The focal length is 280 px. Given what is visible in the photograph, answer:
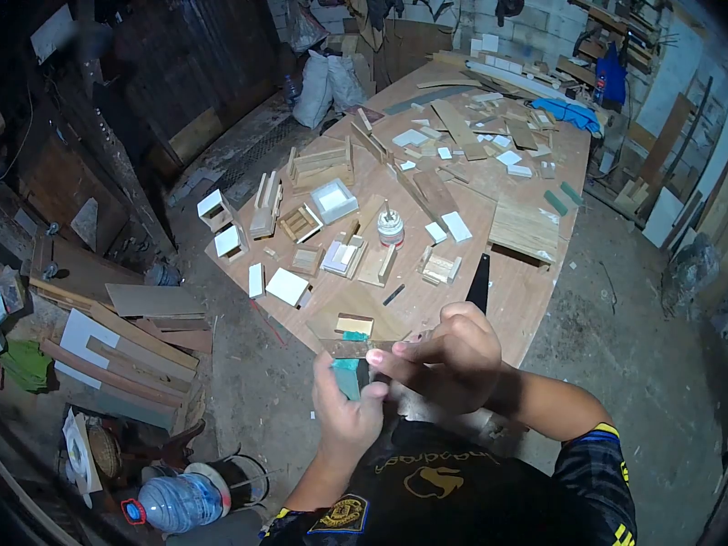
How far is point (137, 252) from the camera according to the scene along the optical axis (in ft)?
7.971

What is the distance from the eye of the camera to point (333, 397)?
0.770 feet

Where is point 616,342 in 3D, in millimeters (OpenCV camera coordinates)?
(1721, 455, 1279)

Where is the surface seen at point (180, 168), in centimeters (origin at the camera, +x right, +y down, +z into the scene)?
(-231.7, -133.2, 280.5)

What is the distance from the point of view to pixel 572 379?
125.2cm

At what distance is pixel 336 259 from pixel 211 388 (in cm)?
133.0

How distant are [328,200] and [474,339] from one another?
0.889 meters

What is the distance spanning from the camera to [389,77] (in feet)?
8.368

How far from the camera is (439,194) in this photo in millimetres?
969

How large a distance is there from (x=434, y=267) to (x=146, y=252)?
3138 millimetres

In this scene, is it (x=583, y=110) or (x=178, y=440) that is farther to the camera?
(x=178, y=440)

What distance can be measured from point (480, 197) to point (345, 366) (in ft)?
3.125

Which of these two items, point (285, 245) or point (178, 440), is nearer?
point (285, 245)

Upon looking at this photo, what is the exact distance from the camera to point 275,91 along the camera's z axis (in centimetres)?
371.8

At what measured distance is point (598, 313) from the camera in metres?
1.382

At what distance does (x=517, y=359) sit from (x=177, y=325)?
1864mm

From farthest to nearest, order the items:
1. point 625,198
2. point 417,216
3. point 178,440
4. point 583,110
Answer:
point 625,198 > point 178,440 > point 583,110 > point 417,216

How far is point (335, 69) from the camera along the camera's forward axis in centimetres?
217.6

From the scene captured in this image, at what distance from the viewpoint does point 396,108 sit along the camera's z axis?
128.5 cm

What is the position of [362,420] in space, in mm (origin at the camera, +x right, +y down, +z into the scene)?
(-2, 138, 238)

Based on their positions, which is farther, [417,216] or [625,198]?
[625,198]

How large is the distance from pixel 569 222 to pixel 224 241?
131.7cm

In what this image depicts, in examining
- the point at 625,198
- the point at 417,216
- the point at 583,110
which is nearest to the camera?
the point at 417,216
